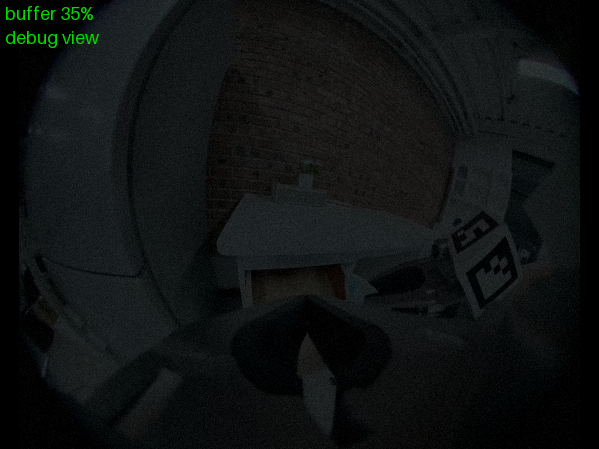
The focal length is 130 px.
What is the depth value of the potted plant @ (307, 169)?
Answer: about 57.8 cm
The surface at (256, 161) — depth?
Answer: about 63.8 cm
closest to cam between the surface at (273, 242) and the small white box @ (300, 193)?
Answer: the surface at (273, 242)
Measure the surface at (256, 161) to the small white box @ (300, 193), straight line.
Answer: about 31.8 cm
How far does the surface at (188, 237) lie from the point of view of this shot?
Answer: about 37.8 cm
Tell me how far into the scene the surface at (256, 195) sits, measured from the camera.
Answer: about 65.3 cm
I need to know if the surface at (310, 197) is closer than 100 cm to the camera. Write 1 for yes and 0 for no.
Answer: 1
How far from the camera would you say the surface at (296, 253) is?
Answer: about 21.8 cm
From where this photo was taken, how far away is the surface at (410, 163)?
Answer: about 104.3 cm
